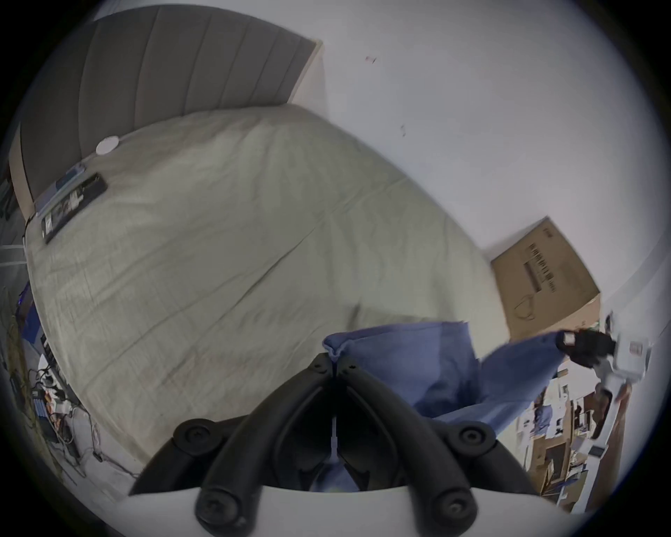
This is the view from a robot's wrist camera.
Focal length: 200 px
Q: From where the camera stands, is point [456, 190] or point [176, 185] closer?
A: Point [176, 185]
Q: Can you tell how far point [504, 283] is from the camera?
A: About 840 mm
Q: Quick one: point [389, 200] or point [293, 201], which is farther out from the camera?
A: Point [389, 200]
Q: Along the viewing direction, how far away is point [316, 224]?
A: About 347 mm
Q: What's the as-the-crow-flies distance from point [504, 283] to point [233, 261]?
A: About 1225 mm
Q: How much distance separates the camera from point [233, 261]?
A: About 235 mm
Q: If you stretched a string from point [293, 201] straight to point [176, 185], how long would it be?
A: About 216 mm
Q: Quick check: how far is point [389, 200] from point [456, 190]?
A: About 581 mm
